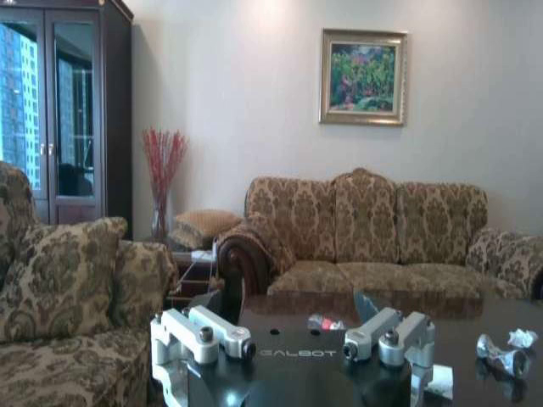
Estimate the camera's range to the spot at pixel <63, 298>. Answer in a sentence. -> Along the camera's viewing axis, the spot at pixel <63, 298> is 107.5cm out.
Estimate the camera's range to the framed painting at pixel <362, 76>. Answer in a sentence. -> Along the camera's viewing axis, the framed painting at pixel <362, 76> is 264.4cm out.
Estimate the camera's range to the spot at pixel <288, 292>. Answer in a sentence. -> Along the camera's viewing axis, the spot at pixel <288, 292> is 171.3cm out.
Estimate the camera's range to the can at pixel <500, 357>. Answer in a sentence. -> Along the camera's viewing axis, the can at pixel <500, 357> is 80.4cm out.
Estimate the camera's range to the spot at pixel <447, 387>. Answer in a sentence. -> Along the camera's viewing axis, the spot at pixel <447, 387> is 67.4cm out.
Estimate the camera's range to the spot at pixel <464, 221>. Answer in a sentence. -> Along the camera's viewing axis, the spot at pixel <464, 221> is 232.2cm out.
